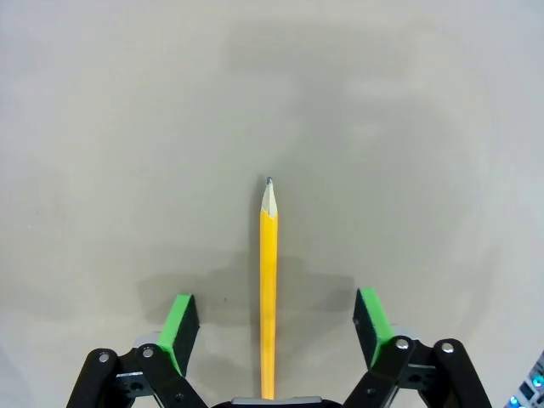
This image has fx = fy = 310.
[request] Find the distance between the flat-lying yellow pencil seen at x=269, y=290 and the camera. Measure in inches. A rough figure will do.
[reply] 6 inches
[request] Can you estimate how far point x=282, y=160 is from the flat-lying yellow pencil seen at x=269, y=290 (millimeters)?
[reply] 61 millimeters
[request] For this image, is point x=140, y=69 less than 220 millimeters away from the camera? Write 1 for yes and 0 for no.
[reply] 1
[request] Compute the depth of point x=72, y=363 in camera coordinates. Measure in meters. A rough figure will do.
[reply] 0.16 meters
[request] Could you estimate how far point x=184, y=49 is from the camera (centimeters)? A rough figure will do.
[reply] 11 centimeters
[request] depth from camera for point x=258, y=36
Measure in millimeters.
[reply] 110 millimeters
